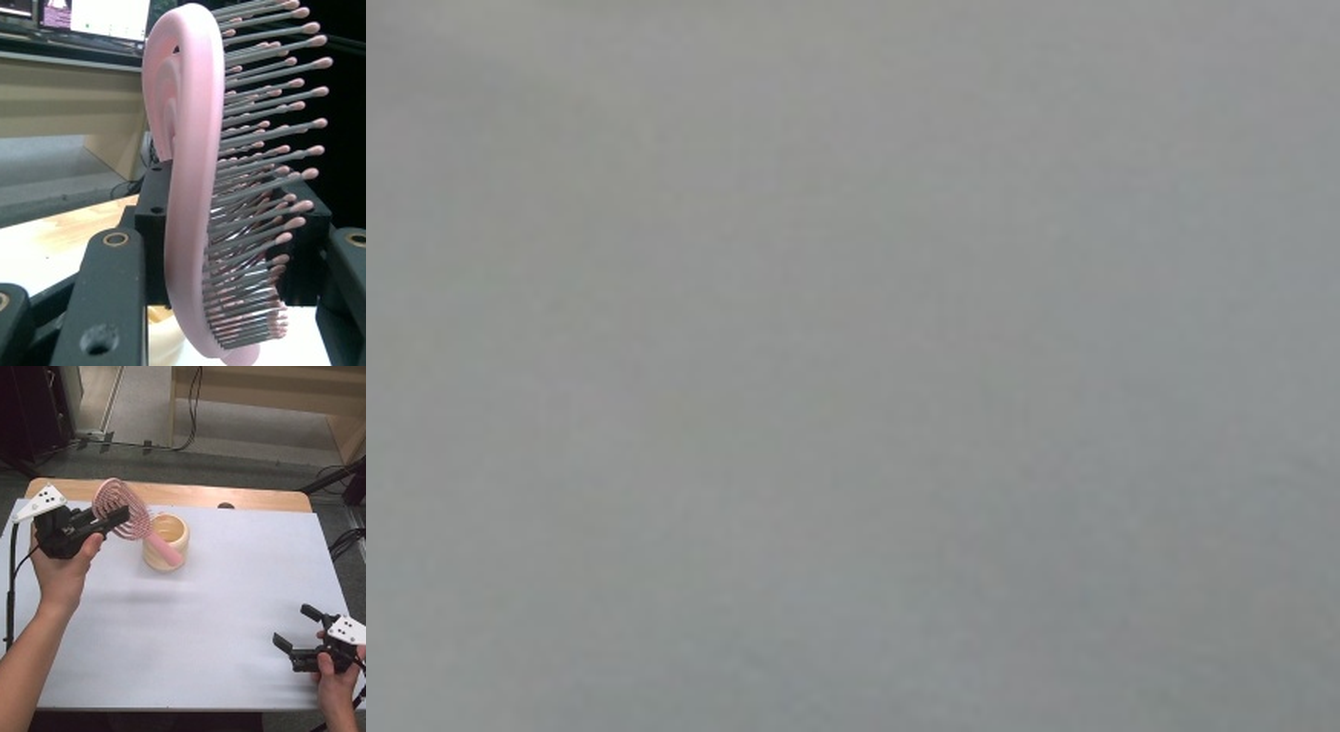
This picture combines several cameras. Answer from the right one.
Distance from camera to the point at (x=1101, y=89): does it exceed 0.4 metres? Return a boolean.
false

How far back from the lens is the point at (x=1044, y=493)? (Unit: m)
0.186

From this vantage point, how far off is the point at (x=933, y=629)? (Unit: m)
0.170

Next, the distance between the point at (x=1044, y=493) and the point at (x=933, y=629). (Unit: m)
0.027

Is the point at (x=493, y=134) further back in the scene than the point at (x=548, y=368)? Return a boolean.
true

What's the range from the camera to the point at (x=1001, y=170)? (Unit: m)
0.242

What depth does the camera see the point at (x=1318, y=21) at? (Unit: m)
0.279

